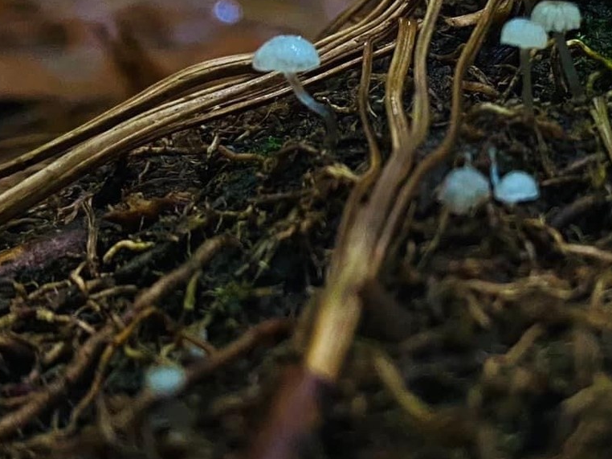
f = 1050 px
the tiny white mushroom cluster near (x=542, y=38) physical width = 1 cm
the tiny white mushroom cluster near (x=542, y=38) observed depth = 12 cm
